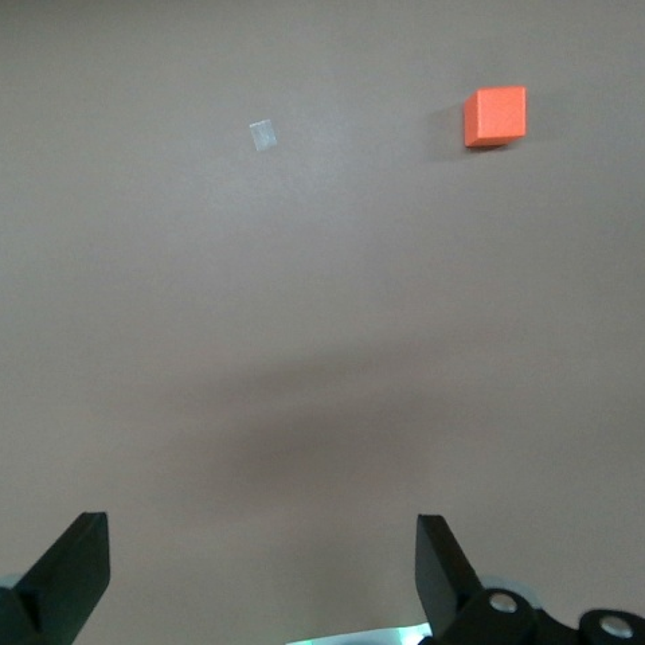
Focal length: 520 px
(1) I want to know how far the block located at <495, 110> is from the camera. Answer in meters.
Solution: 0.523
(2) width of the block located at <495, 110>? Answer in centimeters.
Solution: 6.0
